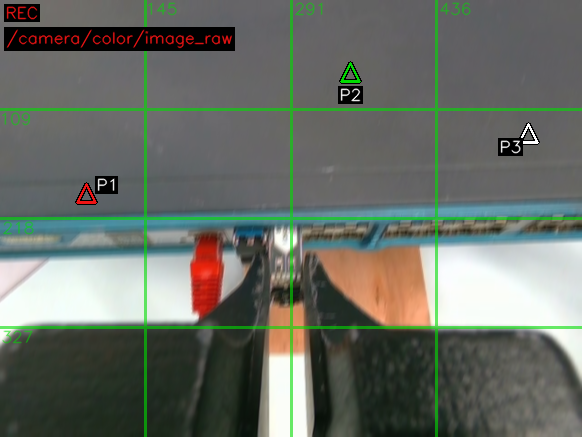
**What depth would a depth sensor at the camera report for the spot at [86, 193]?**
144 millimetres.

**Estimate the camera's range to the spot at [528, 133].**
153 millimetres.

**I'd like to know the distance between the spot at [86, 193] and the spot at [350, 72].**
128 millimetres.

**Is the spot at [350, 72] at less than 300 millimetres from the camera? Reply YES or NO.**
YES.

